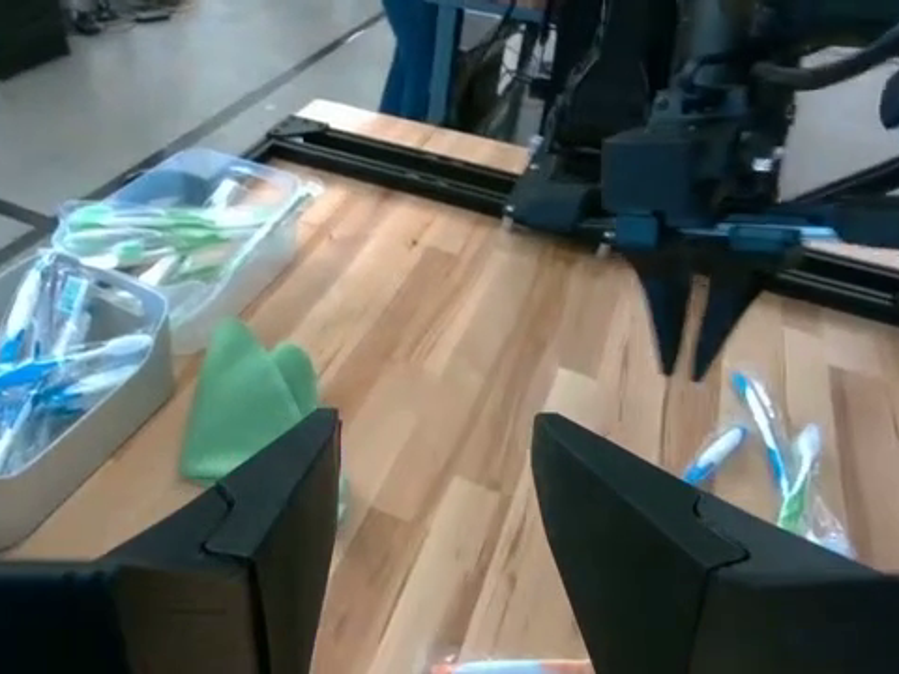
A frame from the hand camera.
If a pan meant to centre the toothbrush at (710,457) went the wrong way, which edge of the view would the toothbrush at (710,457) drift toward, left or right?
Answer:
right
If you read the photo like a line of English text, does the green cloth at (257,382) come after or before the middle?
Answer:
before
